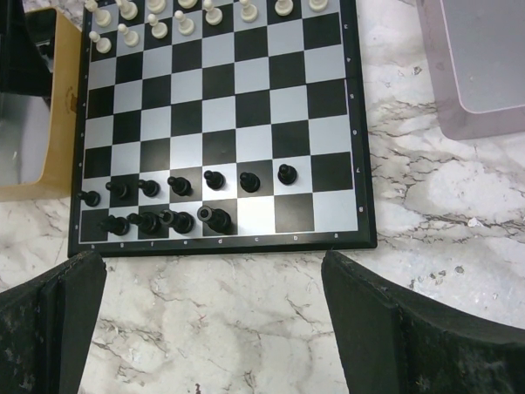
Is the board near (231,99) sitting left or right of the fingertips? I'd say right.
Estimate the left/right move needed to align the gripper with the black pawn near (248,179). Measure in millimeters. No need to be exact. Roughly 26 mm to the right.
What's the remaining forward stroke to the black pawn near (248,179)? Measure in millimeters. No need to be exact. Roughly 140 mm ahead of the tips.
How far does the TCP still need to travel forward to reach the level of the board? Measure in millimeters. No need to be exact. 216 mm more.
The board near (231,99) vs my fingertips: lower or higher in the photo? The board near (231,99) is higher in the photo.
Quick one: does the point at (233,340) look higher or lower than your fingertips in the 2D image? In the 2D image, the point at (233,340) appears lower than the fingertips.
